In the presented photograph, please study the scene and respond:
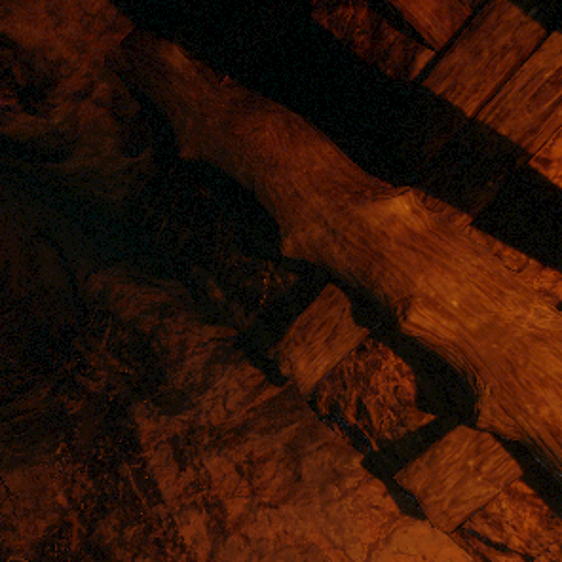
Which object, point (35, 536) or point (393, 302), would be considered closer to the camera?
point (393, 302)

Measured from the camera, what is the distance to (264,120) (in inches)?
94.5

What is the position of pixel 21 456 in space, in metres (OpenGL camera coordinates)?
(-1.39, -0.93, -2.97)

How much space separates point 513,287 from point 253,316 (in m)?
1.45

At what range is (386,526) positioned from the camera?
233cm

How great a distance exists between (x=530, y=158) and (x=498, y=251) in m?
0.31

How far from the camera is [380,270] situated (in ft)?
6.55

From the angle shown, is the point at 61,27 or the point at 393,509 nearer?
the point at 393,509

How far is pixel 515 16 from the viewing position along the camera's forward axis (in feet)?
8.00

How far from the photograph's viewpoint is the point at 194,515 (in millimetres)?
2663

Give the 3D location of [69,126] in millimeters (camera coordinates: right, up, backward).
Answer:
(-1013, 709, -2933)

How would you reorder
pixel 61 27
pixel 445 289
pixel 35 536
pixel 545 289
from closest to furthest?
pixel 445 289 < pixel 545 289 < pixel 61 27 < pixel 35 536

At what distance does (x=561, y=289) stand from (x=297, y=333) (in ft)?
2.93

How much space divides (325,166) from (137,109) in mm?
1256

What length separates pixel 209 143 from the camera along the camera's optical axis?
2535 mm

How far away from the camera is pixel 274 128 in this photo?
2.37 m

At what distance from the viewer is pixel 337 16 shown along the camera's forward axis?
282 cm

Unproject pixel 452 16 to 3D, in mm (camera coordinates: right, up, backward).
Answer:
(590, 923, -2593)

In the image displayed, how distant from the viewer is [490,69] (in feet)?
7.94

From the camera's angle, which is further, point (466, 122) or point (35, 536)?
point (35, 536)

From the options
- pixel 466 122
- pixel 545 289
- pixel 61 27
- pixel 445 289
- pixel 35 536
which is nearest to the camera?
pixel 445 289

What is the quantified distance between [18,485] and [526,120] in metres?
2.72

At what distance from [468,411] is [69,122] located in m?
2.15
